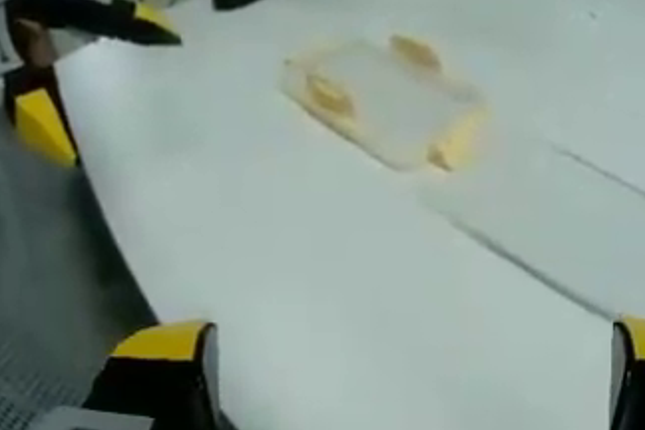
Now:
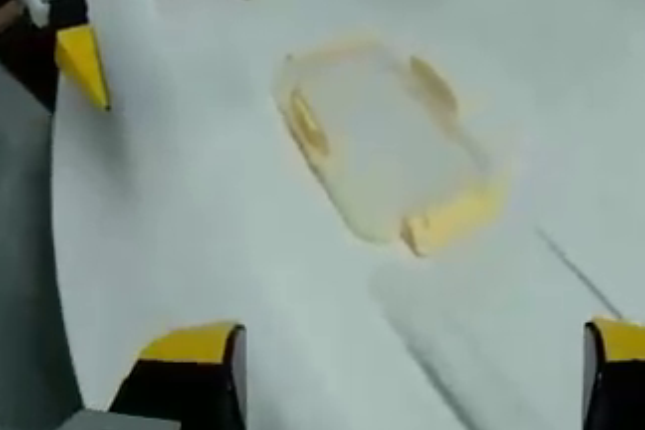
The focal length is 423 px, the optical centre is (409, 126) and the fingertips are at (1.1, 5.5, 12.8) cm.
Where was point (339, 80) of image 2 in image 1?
[336, 69]
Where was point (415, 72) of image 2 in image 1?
[397, 49]
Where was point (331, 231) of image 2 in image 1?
[368, 171]
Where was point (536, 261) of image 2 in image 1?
[543, 157]
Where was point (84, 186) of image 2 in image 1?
[136, 194]
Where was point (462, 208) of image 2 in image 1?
[472, 128]
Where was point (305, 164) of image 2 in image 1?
[329, 130]
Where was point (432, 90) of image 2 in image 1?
[415, 58]
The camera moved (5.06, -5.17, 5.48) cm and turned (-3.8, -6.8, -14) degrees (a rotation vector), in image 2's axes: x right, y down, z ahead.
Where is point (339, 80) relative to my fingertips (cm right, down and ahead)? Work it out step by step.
Match in image 1: (336, 69)
Lens distortion: small
Corrected for the turn = (336, 69) rotated by (3.8, 6.8, 14) degrees = (405, 31)
Parallax in x = 405 - 339 = 66 px
Pixels from centre = 405 - 409 = -4 px
Depth = (focal length · move right - pixels from centre · move ahead) / parallax = (423 · 5.06 - (-4) · 5.48) / 66 = (2140.38 - (-21.92)) / 66 = 2162.3 / 66 = 32.8 cm
Right of the camera = (x - centre x) · depth / focal length = (339 - 409) · 32.8 / 423 = -5.4 cm
Down from the camera = (y - centre y) · depth / focal length = (80 - 126) · 32.8 / 423 = -3.6 cm
From the fingertips = (right, down, depth) - fingertips = (-5.4, -3.6, 32.8) - (1.1, 5.5, 12.8) = (-6.5, -9.1, 20.0) cm
Would the fingertips close on that exact spot? no
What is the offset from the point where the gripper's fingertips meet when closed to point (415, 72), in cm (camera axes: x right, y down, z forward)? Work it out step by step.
Match in image 1: (397, 49)
Lens distortion: small
Corrected for the turn = (397, 49) rotated by (3.8, 6.8, 14) degrees = (470, 25)
Parallax in x = 470 - 415 = 55 px
Pixels from centre = 470 - 409 = 61 px
Depth = (focal length · move right - pixels from centre · move ahead) / parallax = (423 · 5.06 - 61 · 5.48) / 55 = (2140.38 - 334.28) / 55 = 1806.1 / 55 = 32.8 cm
Right of the camera = (x - centre x) · depth / focal length = (415 - 409) · 32.8 / 423 = 0.5 cm
Down from the camera = (y - centre y) · depth / focal length = (72 - 126) · 32.8 / 423 = -4.2 cm
From the fingertips = (right, down, depth) - fingertips = (0.5, -4.2, 32.8) - (1.1, 5.5, 12.8) = (-0.6, -9.7, 20.0) cm
Would the fingertips close on that exact spot? no
